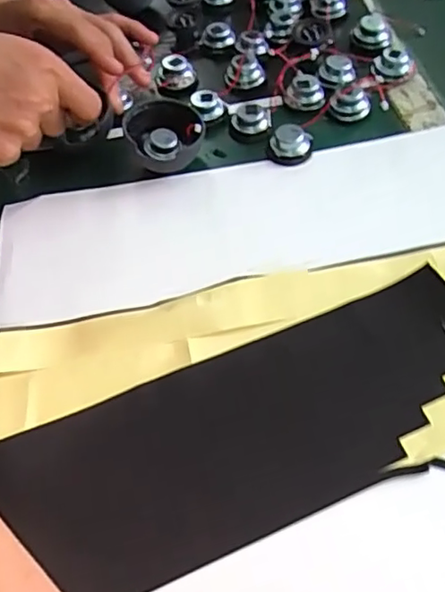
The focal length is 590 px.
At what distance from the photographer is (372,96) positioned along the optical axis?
496 millimetres

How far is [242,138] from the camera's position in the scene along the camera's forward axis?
486 mm

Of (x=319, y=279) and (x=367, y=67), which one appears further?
(x=367, y=67)

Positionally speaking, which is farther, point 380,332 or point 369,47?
point 369,47

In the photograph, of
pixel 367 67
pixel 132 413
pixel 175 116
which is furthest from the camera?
pixel 367 67

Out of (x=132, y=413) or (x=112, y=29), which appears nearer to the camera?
(x=132, y=413)

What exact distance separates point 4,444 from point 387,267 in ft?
0.857

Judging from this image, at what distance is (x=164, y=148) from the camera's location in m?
0.457

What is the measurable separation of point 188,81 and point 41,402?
0.319 m

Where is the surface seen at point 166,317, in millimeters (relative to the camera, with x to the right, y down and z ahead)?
(-36, 14, 382)

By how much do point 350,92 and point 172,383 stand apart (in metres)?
0.289

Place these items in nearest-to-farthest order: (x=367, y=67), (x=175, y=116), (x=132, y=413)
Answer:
(x=132, y=413), (x=175, y=116), (x=367, y=67)

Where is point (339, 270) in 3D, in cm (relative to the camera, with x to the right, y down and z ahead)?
(7.8, -1.7, 39.2)

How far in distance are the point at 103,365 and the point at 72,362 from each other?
0.066 feet

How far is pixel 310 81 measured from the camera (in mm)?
494

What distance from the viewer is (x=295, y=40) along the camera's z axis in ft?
1.774

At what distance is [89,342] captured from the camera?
0.379m

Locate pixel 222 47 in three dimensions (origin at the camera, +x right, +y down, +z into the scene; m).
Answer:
(0.000, -0.236, 0.558)

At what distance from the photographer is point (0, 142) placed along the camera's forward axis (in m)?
0.394

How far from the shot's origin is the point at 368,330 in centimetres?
36.5

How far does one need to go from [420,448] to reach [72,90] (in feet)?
1.054

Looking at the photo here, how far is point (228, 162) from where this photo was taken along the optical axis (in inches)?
18.58
